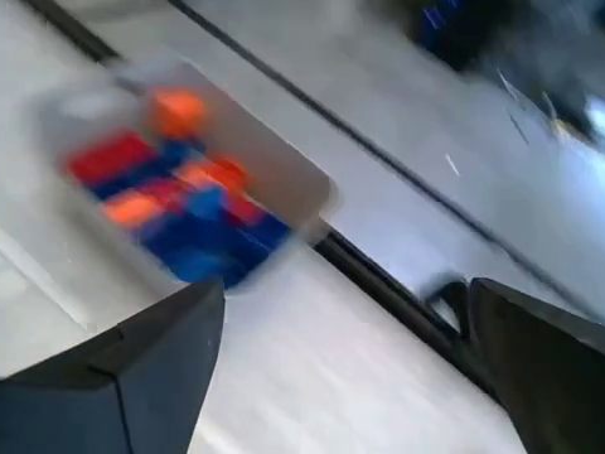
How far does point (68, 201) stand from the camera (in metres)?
0.309

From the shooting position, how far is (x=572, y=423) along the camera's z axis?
0.072m

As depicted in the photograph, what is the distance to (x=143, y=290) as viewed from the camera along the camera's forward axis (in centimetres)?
30.9

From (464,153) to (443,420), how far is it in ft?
5.340

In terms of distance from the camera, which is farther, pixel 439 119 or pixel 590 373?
pixel 439 119

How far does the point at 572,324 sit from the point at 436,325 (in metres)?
0.291

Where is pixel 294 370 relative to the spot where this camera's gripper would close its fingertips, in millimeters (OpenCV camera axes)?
(-19, 89, 198)

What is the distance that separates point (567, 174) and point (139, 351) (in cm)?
226.9

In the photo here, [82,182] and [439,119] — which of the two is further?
[439,119]

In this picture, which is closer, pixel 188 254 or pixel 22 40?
pixel 188 254

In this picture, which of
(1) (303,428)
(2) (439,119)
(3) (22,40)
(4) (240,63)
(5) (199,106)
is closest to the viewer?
(1) (303,428)

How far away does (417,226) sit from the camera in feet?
4.665

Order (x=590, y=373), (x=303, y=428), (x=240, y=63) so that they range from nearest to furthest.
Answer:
(x=590, y=373) < (x=303, y=428) < (x=240, y=63)

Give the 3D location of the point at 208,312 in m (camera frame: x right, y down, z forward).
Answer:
(-0.021, 0.019, 0.092)

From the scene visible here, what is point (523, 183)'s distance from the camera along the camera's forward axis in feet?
5.746

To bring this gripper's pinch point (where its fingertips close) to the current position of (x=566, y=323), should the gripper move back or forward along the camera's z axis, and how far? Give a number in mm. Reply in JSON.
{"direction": "back", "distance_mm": 34}

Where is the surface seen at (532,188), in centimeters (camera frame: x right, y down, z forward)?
(99.9, -16.7, 175.0)

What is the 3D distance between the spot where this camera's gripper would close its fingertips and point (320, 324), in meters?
0.233

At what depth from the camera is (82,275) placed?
302 millimetres

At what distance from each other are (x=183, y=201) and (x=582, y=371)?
29.5 cm

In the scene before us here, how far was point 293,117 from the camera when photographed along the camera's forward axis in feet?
5.137

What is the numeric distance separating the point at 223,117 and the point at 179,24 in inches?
63.82

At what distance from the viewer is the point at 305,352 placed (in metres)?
0.317

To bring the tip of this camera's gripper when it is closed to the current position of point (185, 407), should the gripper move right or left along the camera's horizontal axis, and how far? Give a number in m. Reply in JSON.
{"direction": "left", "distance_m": 0.036}

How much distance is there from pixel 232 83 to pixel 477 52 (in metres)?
1.353

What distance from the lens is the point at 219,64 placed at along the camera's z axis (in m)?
1.635

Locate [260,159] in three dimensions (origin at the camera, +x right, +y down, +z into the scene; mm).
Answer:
(-36, -57, 348)
